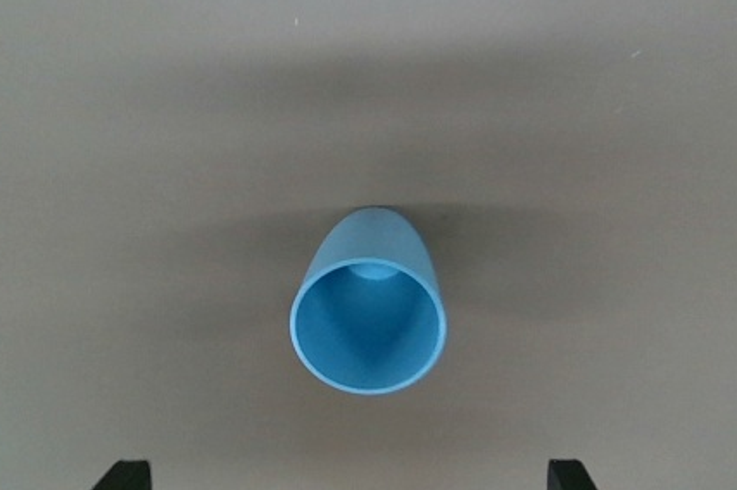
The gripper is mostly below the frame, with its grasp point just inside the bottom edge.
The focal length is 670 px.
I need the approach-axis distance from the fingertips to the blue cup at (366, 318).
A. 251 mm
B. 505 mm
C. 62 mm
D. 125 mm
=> A
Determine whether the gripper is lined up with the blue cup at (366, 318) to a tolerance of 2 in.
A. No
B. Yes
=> B
